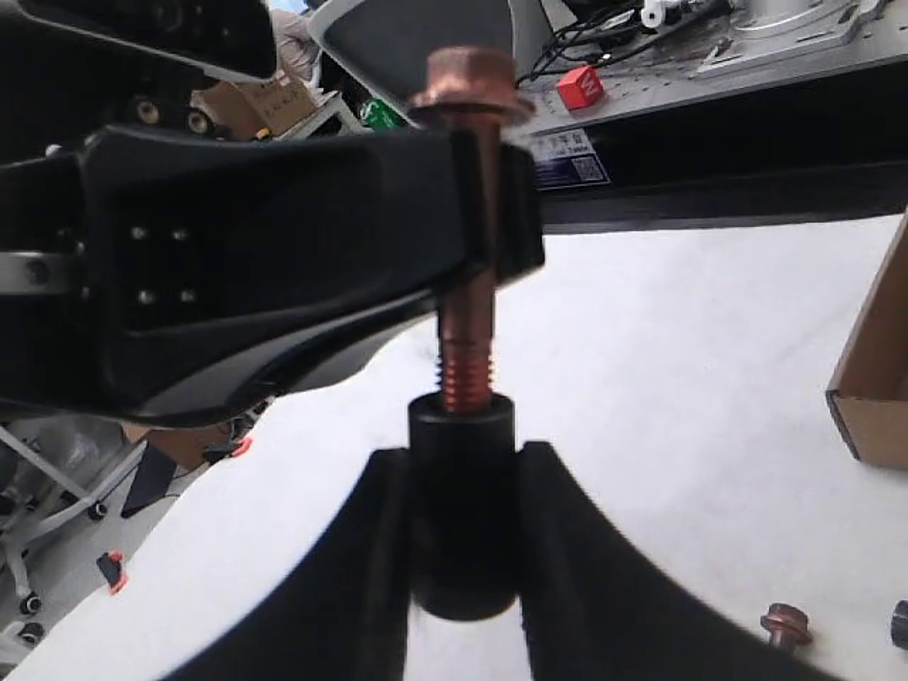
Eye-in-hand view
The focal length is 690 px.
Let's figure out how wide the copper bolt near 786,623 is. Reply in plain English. Around 16 mm across.
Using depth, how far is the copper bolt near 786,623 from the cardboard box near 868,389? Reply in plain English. approx 112 mm
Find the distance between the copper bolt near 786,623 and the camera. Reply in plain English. About 280 mm from the camera.
